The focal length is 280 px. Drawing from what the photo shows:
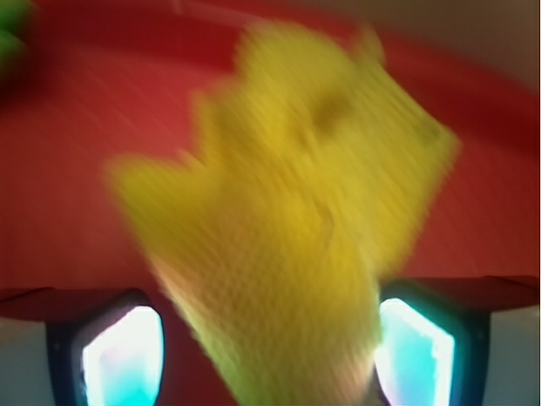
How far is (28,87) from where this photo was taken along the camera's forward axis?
90 mm

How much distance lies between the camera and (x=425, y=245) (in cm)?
10.7

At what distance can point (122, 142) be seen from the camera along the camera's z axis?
94mm

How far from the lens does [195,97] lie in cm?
9.9

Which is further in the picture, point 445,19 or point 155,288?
point 445,19

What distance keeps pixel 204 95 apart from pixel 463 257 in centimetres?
12.1

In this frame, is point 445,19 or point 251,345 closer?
point 251,345

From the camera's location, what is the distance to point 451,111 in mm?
115

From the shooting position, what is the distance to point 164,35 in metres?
0.10

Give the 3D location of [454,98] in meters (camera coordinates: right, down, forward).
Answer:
(0.086, -0.047, 0.114)

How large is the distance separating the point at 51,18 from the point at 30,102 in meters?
0.03

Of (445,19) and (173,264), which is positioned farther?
(445,19)

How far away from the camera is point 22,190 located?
0.09 metres

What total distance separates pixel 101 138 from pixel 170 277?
53 mm

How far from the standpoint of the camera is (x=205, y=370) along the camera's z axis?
0.09m

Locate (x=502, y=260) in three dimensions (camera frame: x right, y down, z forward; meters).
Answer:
(0.107, 0.023, 0.112)

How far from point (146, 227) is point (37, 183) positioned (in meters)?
0.04

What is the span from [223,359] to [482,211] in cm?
12.0

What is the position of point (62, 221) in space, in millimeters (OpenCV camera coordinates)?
(-64, 5, 88)

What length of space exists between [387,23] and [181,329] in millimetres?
146

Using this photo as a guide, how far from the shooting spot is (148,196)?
0.305 ft
